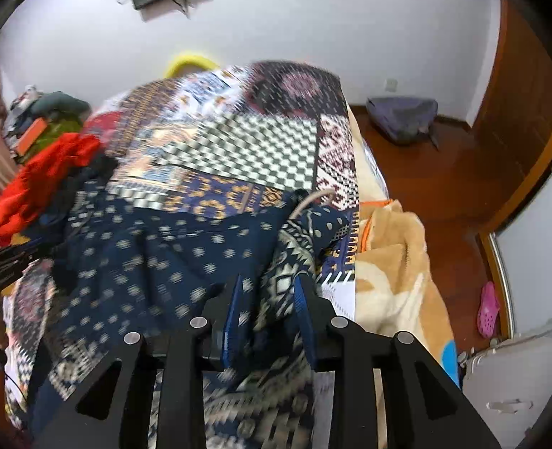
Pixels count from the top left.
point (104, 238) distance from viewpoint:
23cm
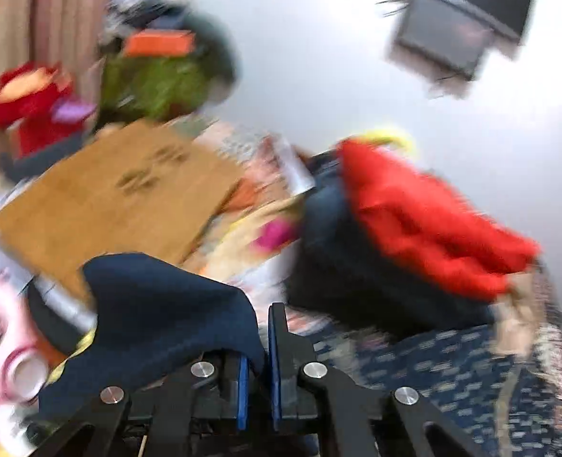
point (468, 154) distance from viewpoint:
118cm
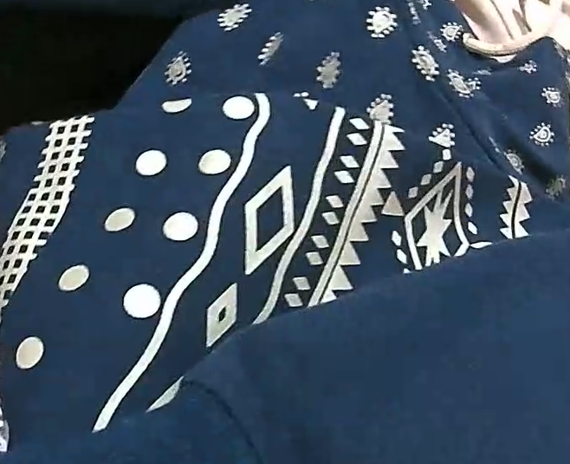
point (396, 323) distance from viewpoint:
13cm
